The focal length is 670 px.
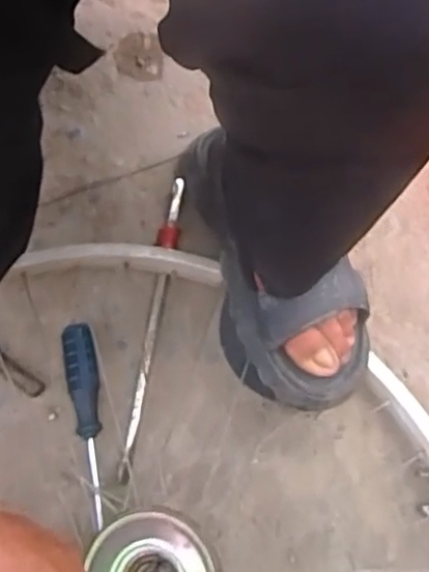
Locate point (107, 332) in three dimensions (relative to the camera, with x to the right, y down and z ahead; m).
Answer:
(-0.101, 0.041, 0.641)

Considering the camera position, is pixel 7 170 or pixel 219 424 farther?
pixel 219 424

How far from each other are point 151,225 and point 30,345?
164 mm

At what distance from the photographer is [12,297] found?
624 millimetres

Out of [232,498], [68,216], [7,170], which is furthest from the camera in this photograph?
[68,216]

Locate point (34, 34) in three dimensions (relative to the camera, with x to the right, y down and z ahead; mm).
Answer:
(-134, -186, 470)

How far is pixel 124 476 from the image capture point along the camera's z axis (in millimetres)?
593

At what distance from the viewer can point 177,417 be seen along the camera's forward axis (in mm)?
617

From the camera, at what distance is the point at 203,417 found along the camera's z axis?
2.046 feet

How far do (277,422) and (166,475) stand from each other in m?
0.108

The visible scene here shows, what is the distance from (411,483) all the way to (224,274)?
241 mm

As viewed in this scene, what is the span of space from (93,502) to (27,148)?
295 mm

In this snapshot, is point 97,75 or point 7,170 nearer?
point 7,170

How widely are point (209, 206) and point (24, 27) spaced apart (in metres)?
0.256

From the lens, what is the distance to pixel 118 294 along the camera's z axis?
25.49 inches

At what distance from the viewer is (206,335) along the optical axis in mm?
644

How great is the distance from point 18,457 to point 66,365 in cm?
8.4

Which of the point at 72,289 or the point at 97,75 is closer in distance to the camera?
the point at 72,289

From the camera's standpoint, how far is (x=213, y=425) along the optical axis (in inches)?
24.50

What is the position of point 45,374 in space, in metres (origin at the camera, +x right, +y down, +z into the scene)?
(-0.153, 0.077, 0.616)

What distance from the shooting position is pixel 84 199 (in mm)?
674

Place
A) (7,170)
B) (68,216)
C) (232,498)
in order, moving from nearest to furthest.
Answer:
(7,170) < (232,498) < (68,216)

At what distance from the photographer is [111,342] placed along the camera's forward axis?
0.638 m
